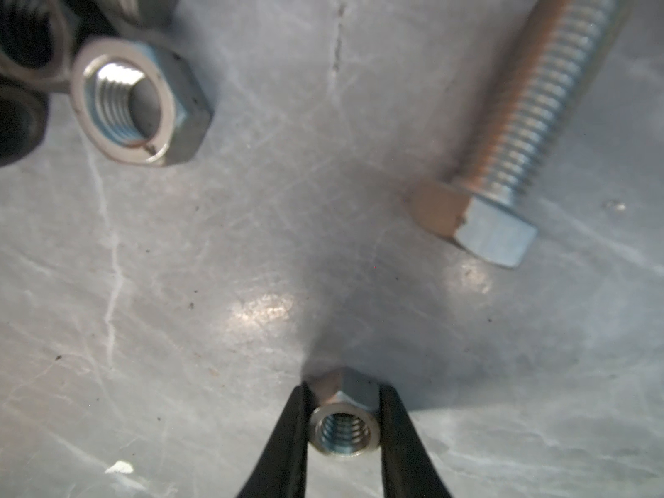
**Question:** From where this photo was taken, how far away is pixel (430, 438), in inches? Round it. Don't use digits.
**Answer:** four inches

**Question:** Farther one, pixel (193, 159) or pixel (149, 365)?
**Answer:** pixel (149, 365)

**Question:** Which is farther out, pixel (116, 153) or pixel (21, 314)?
**Answer:** pixel (21, 314)

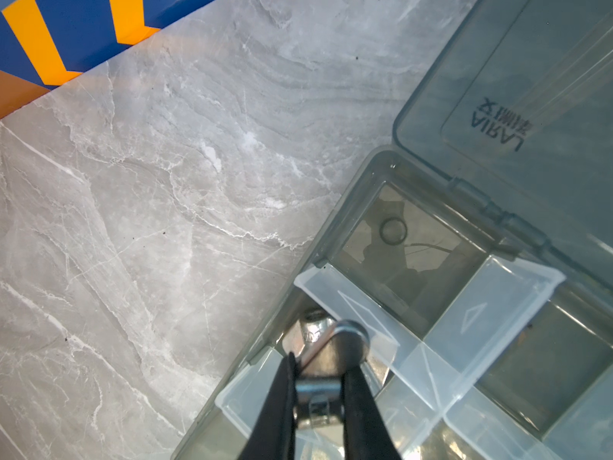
**Question:** From where this photo was taken, how far away is pixel (300, 62), in inches? Round it. Don't use digits.
**Answer:** six inches

**Question:** Farther one, pixel (190, 171) or pixel (419, 307)?
**Answer:** pixel (190, 171)

**Question:** Which is farther out, pixel (584, 401) or pixel (210, 56)?
**Answer:** pixel (210, 56)

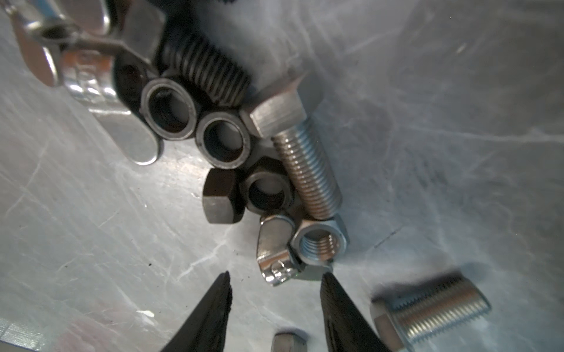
**Question:** From where this photo was taken, how far away is pixel (100, 171), in inches? Round it. Don't use digits.
**Answer:** four inches

**Question:** Farther one, pixel (63, 324) or pixel (121, 244)?
**Answer:** pixel (63, 324)

**Question:** Which is farther out, pixel (70, 59) or pixel (280, 304)?
**Answer:** pixel (280, 304)

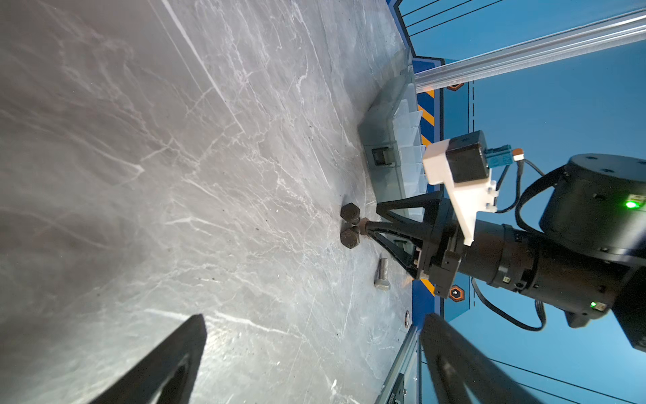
**Question:** From where this photo was taken, how far away is pixel (302, 380), in inches? Round it. Don't use digits.
**Answer:** nine inches

**Question:** Farther one, pixel (242, 331) or pixel (479, 36)?
**Answer:** pixel (479, 36)

**Question:** Which is farther out, pixel (186, 204) or pixel (352, 210)?
**Answer:** pixel (352, 210)

